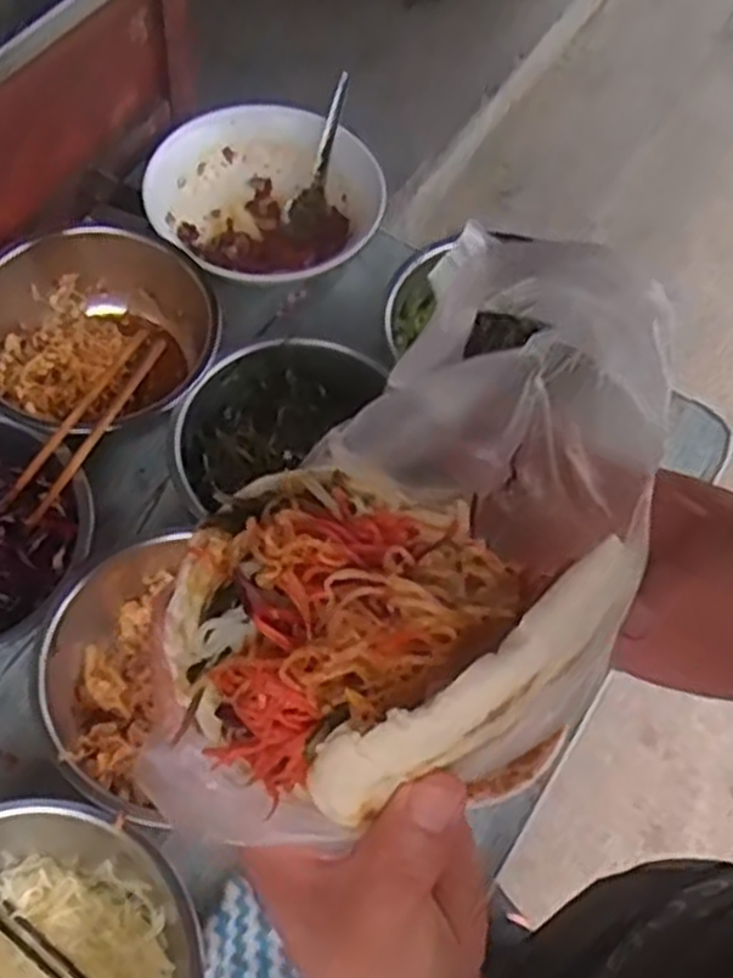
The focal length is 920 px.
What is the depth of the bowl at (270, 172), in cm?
89.8
